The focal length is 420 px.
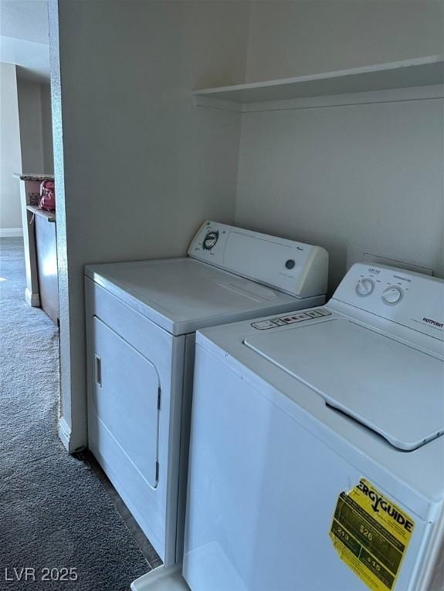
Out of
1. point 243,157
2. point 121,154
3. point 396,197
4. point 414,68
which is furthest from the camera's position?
point 243,157

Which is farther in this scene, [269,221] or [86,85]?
[269,221]

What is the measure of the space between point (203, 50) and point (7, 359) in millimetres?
2107

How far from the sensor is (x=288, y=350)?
1043 mm

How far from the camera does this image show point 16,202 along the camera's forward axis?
646 cm

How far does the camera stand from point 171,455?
1.28 m

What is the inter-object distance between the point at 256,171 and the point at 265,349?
45.9 inches

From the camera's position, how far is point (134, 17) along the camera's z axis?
1.56 m

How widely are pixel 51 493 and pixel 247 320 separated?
1.10 metres

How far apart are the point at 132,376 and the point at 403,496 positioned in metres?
0.98

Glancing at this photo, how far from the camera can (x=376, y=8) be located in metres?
1.37

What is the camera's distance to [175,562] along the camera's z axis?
1390 mm

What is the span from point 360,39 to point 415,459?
1.37 meters

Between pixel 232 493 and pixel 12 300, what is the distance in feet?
10.8

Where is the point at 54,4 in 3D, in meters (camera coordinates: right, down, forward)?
(-0.56, -0.98, 1.42)

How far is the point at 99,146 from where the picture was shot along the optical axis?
1.61 meters

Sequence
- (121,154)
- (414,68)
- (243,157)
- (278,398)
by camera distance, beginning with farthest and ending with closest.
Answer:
(243,157) → (121,154) → (414,68) → (278,398)

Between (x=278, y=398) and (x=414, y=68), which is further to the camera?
(x=414, y=68)

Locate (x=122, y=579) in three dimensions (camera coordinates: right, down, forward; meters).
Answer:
(-0.32, 0.91, 1.36)

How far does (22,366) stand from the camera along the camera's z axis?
102 inches

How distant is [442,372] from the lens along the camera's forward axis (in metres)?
1.00

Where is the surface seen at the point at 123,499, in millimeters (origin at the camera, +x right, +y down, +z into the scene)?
(-385, 795, 1646)

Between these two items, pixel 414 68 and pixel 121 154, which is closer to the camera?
pixel 414 68
